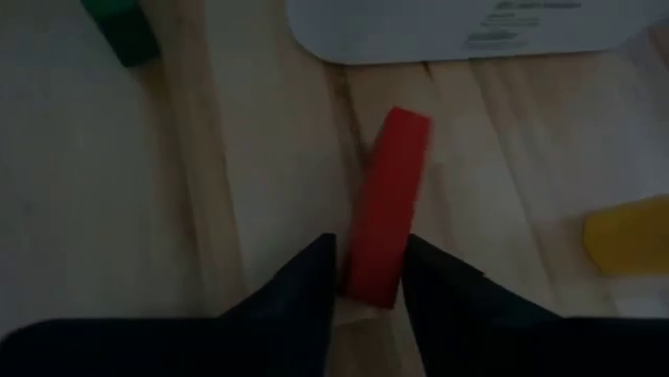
As far as I can tell, the red bar @ (387,205) is 3.8 inches from the camera.
Measured point to point, the spot at (2,286) and the desk @ (251,189) are 3.0 inches apart.
The spot at (19,219) has a depth from the camera of 4.1 inches.
The spot at (2,286) has a depth from the camera of 3.9 inches.
